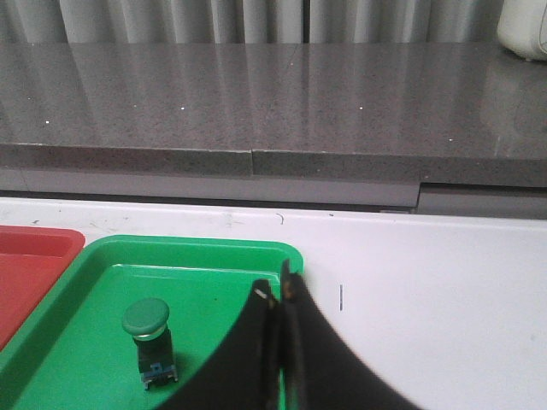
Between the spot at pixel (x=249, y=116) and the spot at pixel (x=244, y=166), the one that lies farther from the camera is the spot at pixel (x=249, y=116).
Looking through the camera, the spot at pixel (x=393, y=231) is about 0.555 m away.
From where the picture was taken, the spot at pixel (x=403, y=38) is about 1.117 m away.
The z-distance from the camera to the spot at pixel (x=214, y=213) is 0.607 m.
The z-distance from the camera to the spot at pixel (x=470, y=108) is 0.659 m.
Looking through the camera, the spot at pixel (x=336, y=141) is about 0.577 m away.
